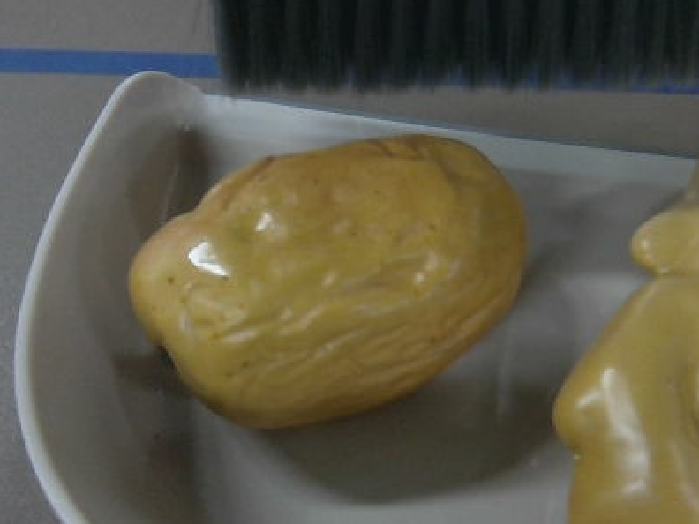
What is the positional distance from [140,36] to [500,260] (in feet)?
0.524

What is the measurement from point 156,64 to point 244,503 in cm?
14.9

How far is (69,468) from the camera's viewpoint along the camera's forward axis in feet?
0.530

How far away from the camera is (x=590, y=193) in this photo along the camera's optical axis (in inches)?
9.31

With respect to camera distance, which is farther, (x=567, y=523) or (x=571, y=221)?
(x=571, y=221)

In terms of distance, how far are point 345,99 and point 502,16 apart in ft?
0.362

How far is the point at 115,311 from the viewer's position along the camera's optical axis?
0.695 feet

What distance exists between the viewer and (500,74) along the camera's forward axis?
164 millimetres

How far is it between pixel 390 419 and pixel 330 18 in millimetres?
100

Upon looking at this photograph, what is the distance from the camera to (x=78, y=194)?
0.206 m

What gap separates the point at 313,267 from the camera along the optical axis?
174 mm

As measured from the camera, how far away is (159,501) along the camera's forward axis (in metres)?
0.195

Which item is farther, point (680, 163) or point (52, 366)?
point (680, 163)

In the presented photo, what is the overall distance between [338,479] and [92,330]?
0.069m

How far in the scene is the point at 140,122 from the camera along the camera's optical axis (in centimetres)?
23.4

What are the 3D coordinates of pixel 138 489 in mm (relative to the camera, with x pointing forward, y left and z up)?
(190, 48, -52)

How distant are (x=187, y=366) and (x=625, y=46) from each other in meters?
0.110

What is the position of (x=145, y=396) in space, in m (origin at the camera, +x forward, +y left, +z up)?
(0.211, 0.051, -0.034)

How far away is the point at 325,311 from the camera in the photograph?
0.567 feet

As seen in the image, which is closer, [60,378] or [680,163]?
[60,378]

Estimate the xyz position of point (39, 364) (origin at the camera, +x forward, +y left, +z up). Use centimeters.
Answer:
(17.5, 6.3, -2.1)
